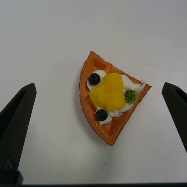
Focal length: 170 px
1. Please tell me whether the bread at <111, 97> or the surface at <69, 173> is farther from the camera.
surface at <69, 173>
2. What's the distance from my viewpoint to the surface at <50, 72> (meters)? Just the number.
0.228
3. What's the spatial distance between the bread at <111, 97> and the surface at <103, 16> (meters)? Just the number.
0.137
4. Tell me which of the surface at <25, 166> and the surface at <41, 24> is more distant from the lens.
surface at <41, 24>
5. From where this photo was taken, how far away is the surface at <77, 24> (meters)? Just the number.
0.241
